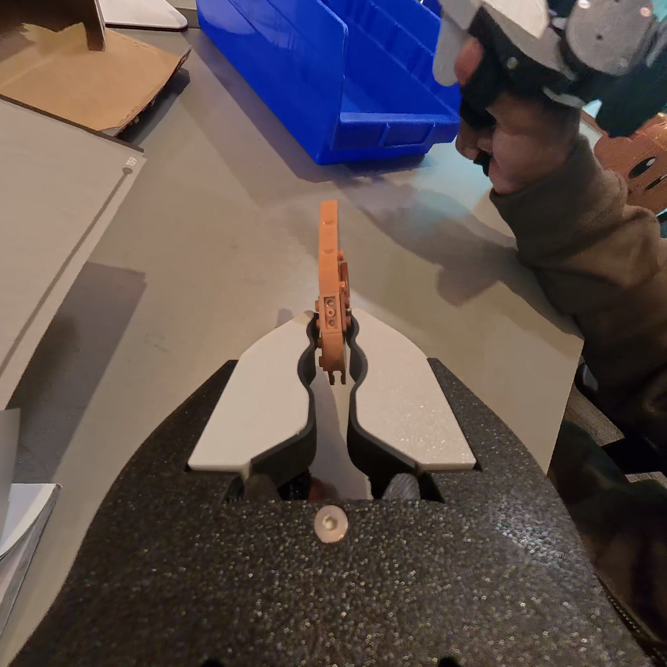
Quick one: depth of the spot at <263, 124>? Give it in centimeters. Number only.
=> 28.7
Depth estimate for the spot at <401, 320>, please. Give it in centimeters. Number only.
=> 21.8
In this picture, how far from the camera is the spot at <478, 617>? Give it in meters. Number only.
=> 0.040
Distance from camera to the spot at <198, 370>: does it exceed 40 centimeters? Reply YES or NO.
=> NO
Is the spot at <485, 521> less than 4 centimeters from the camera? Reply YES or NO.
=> NO
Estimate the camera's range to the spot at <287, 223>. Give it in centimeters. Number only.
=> 22.9
